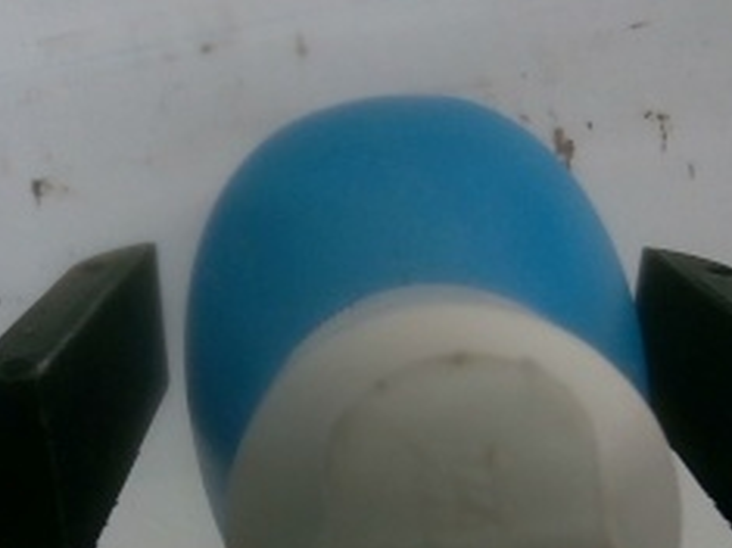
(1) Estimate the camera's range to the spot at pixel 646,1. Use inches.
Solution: 8.9 inches
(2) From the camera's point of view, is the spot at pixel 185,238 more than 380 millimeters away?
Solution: nope
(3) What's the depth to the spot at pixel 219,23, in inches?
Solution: 8.8 inches
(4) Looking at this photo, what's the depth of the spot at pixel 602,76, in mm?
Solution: 229 millimeters
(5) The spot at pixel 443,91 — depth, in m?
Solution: 0.228 meters
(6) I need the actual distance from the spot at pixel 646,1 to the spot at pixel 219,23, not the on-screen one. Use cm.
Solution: 14.2 centimeters
